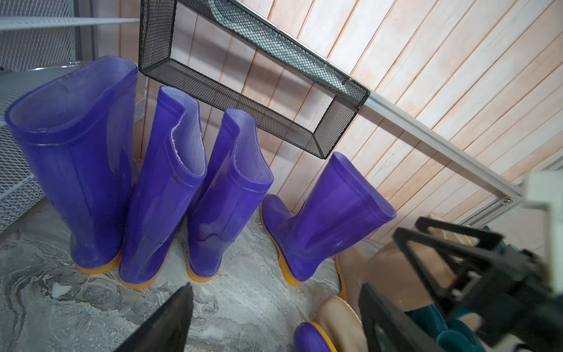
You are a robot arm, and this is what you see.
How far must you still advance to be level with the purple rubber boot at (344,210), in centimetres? Approximately 23.1 cm
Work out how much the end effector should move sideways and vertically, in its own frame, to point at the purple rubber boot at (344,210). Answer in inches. 4.9 in right; 4.7 in down
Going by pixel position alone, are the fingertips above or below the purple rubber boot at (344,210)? Below
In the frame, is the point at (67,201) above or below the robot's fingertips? Above
